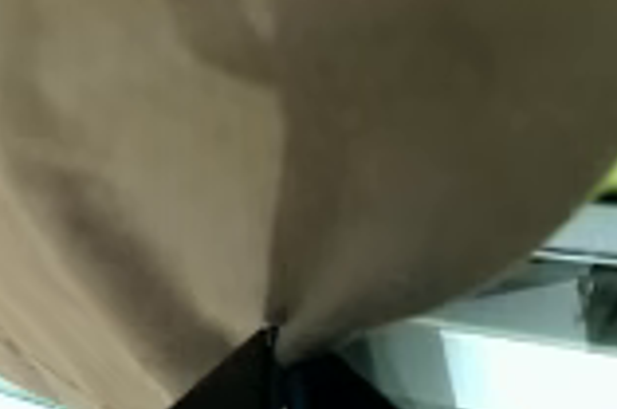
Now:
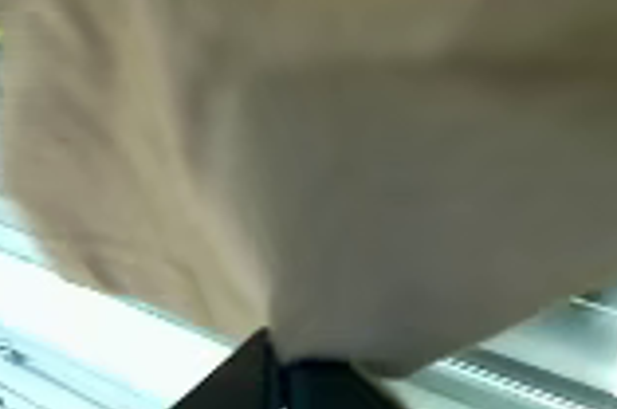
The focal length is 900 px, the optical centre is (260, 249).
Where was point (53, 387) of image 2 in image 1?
out of view
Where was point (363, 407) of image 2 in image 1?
on the gripper
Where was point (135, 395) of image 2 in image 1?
out of view
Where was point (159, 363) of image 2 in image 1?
out of view
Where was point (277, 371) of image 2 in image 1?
on the gripper
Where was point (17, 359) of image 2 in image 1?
out of view
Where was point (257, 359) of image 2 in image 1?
on the gripper
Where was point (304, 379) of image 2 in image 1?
on the gripper
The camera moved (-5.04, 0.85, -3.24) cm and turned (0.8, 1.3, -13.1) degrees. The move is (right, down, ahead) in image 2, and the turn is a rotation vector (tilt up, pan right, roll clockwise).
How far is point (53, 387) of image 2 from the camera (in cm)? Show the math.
In image 1: out of view, so can't triangulate
Depth: about 37.7 cm
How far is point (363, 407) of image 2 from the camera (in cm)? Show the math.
In image 1: it moves with the camera, so can't triangulate
Depth: about 12.9 cm
